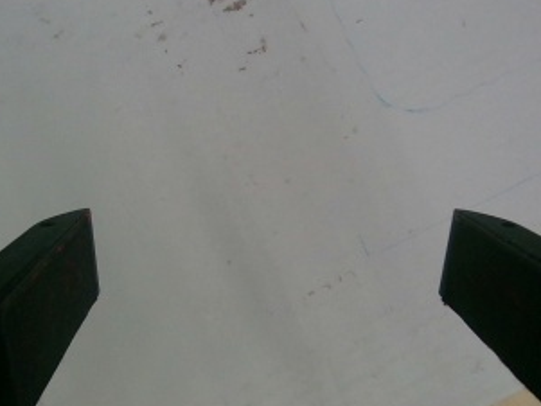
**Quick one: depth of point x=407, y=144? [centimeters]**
27.6cm

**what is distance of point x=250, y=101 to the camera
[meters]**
0.261m

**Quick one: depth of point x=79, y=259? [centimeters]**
8.5cm

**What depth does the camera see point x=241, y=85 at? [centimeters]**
26.1cm

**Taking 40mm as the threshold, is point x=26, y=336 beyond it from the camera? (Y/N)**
Y

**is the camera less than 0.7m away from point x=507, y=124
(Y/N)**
Y

